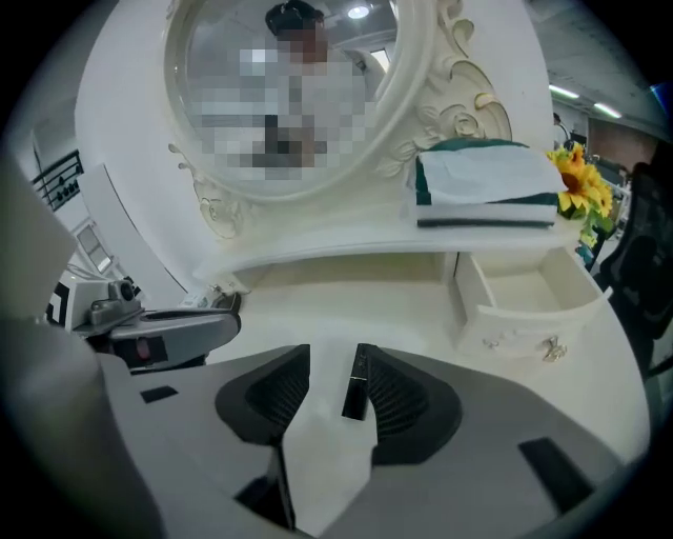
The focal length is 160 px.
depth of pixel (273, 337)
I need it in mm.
About 224 mm.
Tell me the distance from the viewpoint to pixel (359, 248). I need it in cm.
About 17.8 cm.
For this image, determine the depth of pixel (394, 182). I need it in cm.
About 22.1 cm.
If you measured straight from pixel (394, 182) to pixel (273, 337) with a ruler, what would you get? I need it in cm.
About 30.3 cm.
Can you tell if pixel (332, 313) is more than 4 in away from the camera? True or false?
True.
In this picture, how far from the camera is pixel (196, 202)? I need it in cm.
About 33.2 cm.
